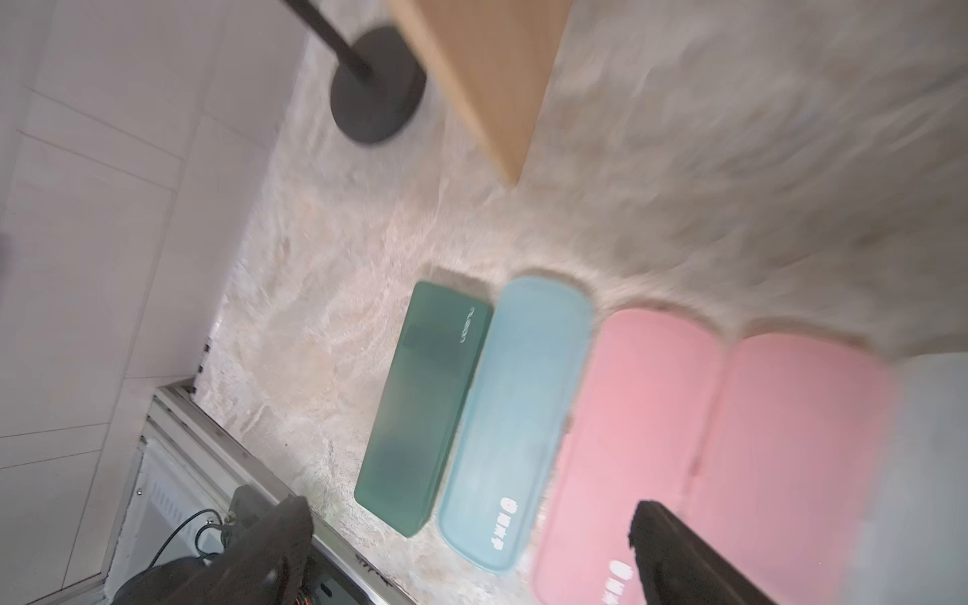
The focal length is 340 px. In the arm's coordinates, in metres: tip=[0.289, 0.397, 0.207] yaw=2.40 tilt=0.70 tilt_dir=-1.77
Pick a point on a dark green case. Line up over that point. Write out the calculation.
Dark green case: at (445, 322)
Where the gripper would land: (566, 418)
Gap right in the image ≈ -0.105 m
Gap up in the image ≈ 0.075 m
Image right, in the arm's axes = (cos(yaw), sin(yaw)) = (cos(2.40), sin(2.40)) = (-0.737, 0.675)
Image up, in the arm's axes = (-sin(yaw), cos(yaw)) = (-0.675, -0.737)
Move = gap right · image right + gap up · image up = -0.105 · (-0.737, 0.675) + 0.075 · (-0.675, -0.737) = (0.027, -0.126) m
New position = tip + move = (0.289, 0.397) + (0.027, -0.126) = (0.316, 0.271) m
Length of the move = √(0.027² + (-0.126)²) = 0.129 m
Lined up to begin with (within 0.02 m)? 0.129 ≥ 0.02, so no
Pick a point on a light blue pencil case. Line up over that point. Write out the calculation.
Light blue pencil case: at (536, 347)
Where the gripper would land: (566, 418)
Gap right in the image ≈ -0.022 m
Gap up in the image ≈ 0.053 m
Image right, in the arm's axes = (cos(yaw), sin(yaw)) = (cos(2.40), sin(2.40)) = (-0.737, 0.675)
Image up, in the arm's axes = (-sin(yaw), cos(yaw)) = (-0.675, -0.737)
Move = gap right · image right + gap up · image up = -0.022 · (-0.737, 0.675) + 0.053 · (-0.675, -0.737) = (-0.020, -0.054) m
New position = tip + move = (0.289, 0.397) + (-0.020, -0.054) = (0.269, 0.343) m
Length of the move = √((-0.020)² + (-0.054)²) = 0.058 m
Lined up to begin with (within 0.02 m)? 0.058 ≥ 0.02, so no
